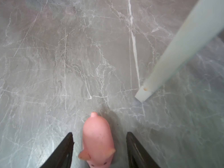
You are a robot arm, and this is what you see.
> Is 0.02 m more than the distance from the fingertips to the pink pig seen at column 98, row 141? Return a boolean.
true
